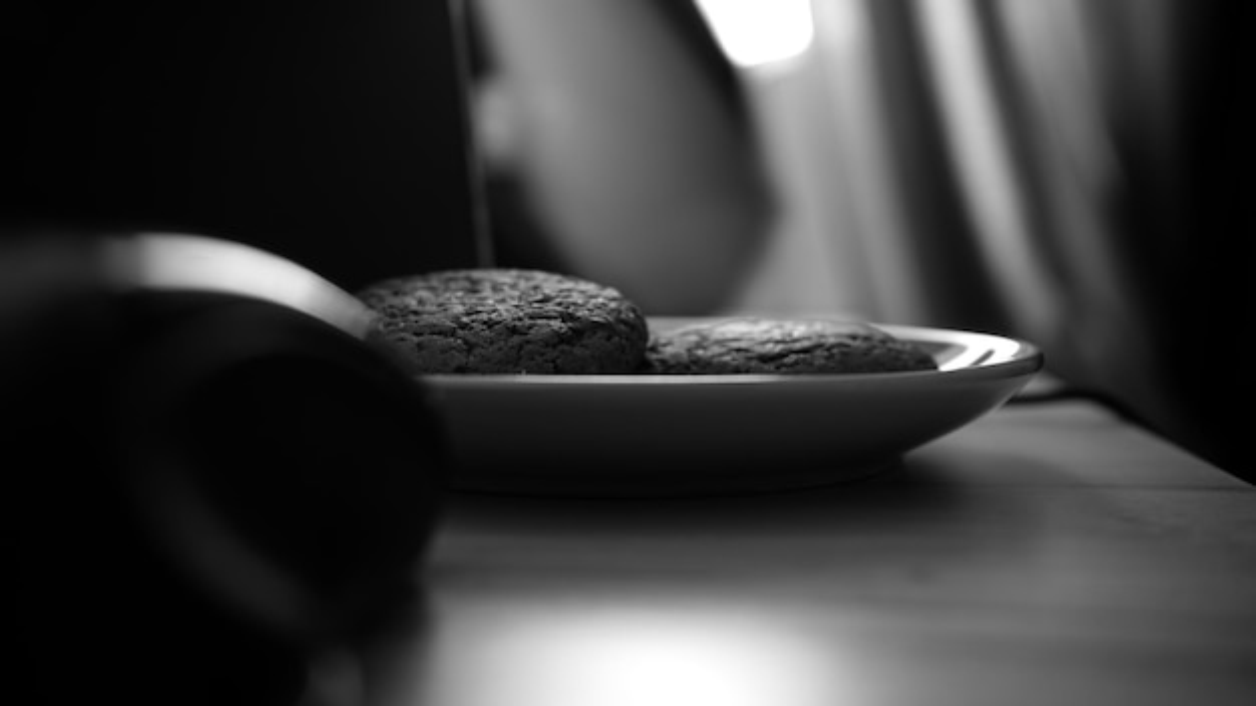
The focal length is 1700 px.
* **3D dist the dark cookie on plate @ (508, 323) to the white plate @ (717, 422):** 8.1 centimeters
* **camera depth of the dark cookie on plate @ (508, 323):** 46.6 centimeters
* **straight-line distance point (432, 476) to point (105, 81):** 28.2 centimeters
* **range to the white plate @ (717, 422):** 41.1 centimeters
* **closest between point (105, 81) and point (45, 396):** Point (45, 396)
